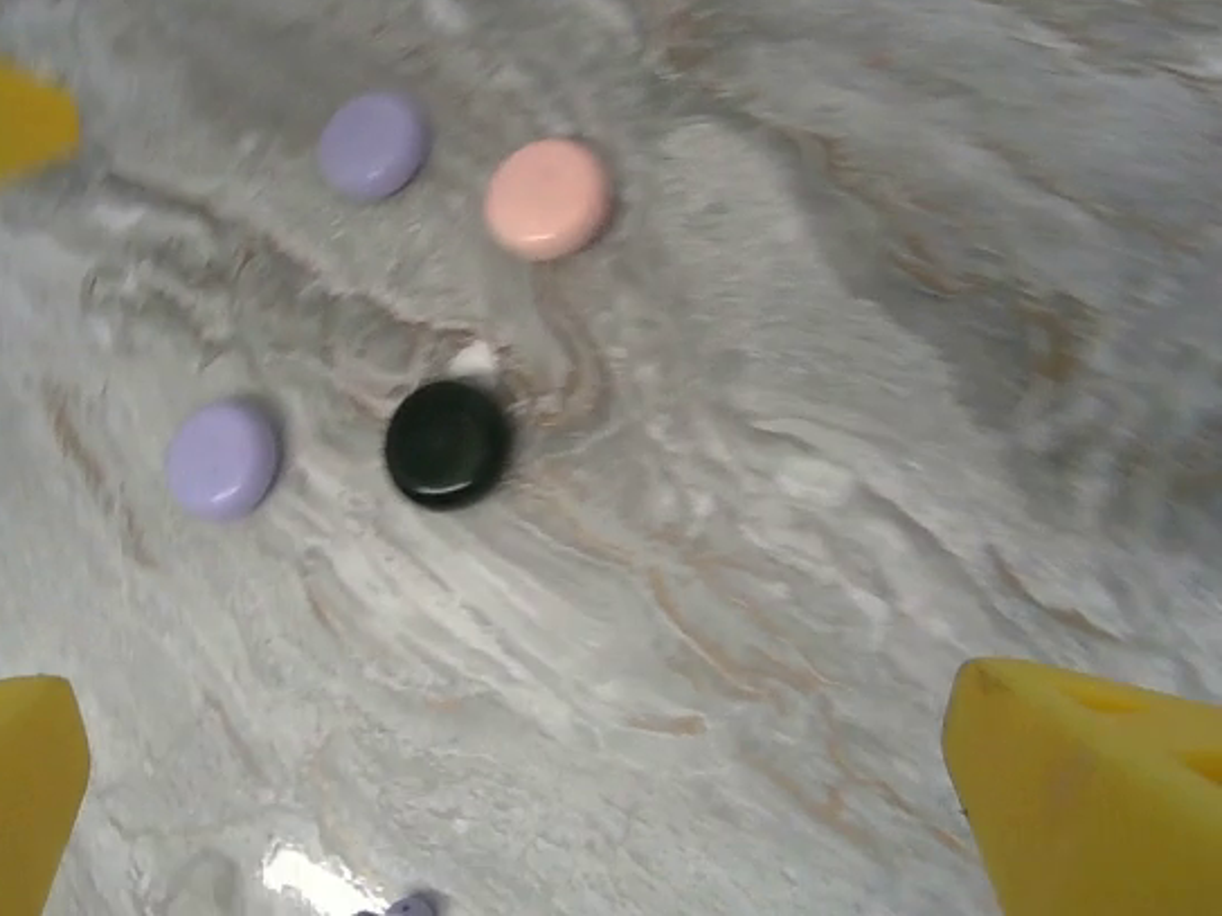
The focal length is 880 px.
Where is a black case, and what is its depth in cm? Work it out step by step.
Location: (448, 444)
Edges: (447, 376), (447, 507)
Size in pixels = 507 - 376 = 131 px
True size ≈ 4.9 cm
Depth = focal length × true size / size in pixels = 880 × 4.9 / 131 = 32.9 cm
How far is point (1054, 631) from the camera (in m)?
0.253
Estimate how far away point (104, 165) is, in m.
0.463
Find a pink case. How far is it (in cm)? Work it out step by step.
Location: (550, 199)
Edges: (484, 199), (613, 199)
Size in pixels = 613 - 484 = 129 px
True size ≈ 5.1 cm
Depth = focal length × true size / size in pixels = 880 × 5.1 / 129 = 34.8 cm
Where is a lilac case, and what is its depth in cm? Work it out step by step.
Location: (223, 458)
Edges: (204, 516), (243, 400)
Size in pixels = √((243 - 204)² + (516 - 400)²) = 122 px
True size ≈ 4.8 cm
Depth = focal length × true size / size in pixels = 880 × 4.8 / 122 = 34.6 cm
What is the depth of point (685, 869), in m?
0.267
